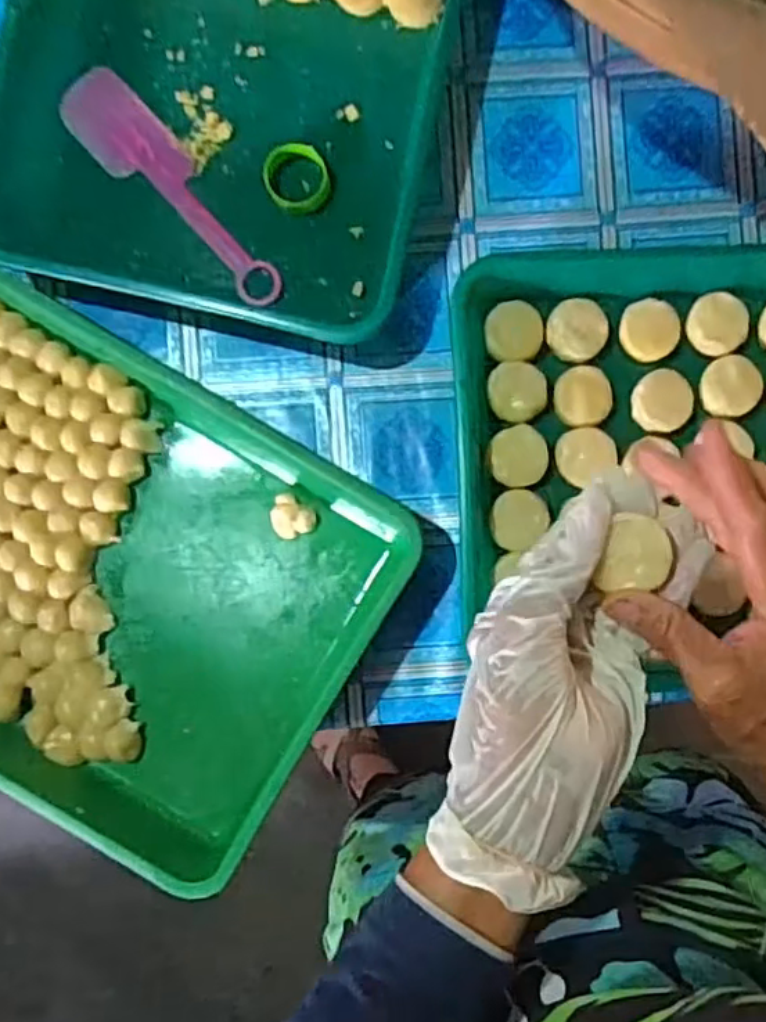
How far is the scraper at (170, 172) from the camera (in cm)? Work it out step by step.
Edges: (73, 82), (277, 300)
Actual size parallel to the image plane ≈ 20.0 cm
Apparent size = √((277 − 73)² + (300 − 82)²) = 299 px
Focal length ≈ 800 px
Distance = focal length × actual size / apparent size = 800 × 20.0 / 299 = 53.5 cm
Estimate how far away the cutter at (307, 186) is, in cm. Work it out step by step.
Edges: (297, 141), (297, 215)
Actual size parallel to the image plane ≈ 4.9 cm
Apparent size = 215 − 141 = 74 px
Distance = focal length × actual size / apparent size = 800 × 4.9 / 74 = 53.0 cm
